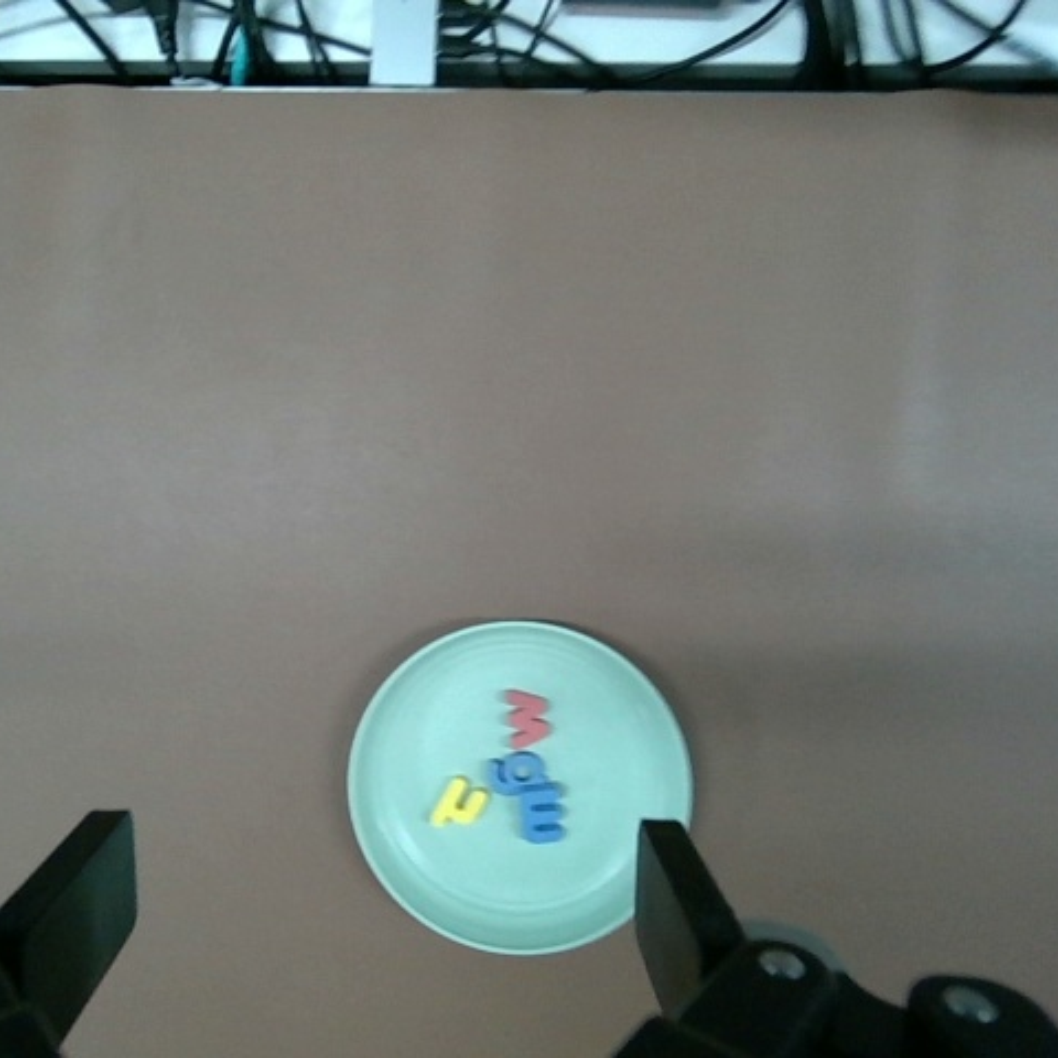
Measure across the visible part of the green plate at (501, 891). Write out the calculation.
Physical size ≈ 19.9 cm
Opposite edges: (430, 924), (601, 644)
Size in the image = √((601 - 430)² + (924 - 644)²) = 328 px
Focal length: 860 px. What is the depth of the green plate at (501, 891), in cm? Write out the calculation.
Distance = focal length · physical size / size in the image = 860 · 19.9 / 328 = 52.2 cm
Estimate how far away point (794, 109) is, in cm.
50.6
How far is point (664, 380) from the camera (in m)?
0.515
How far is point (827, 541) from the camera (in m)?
0.511
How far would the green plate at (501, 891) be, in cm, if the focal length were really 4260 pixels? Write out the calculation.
Distance = focal length · physical size / size in the image = 4260 · 19.9 / 328 = 258.5 cm
